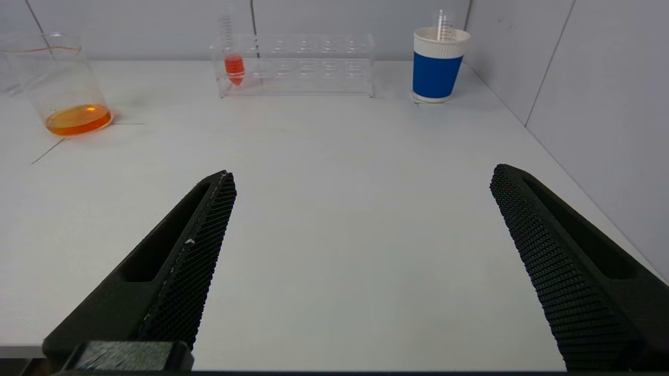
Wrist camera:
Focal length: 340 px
please estimate depth for the point at 173,316
Answer in millimetres. Number only.
=> 77
What depth would a depth sensor at the camera report for the point at 358,349? Answer in millimetres. Number only.
=> 215
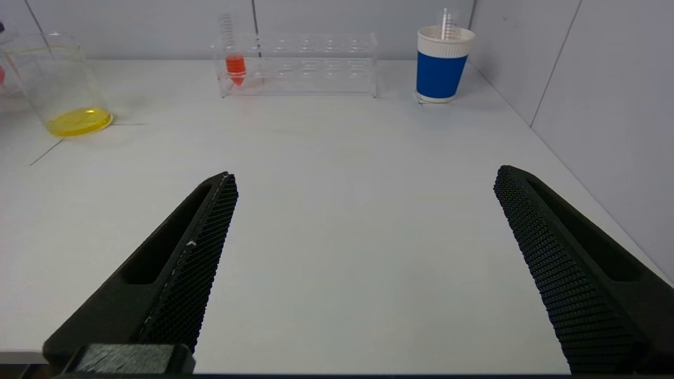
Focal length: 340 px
please estimate depth for the point at 234,244
Answer in millimetres. Number only.
=> 285
What depth would a depth sensor at the camera report for the point at 554,66? Answer in millimetres. Number only.
=> 397
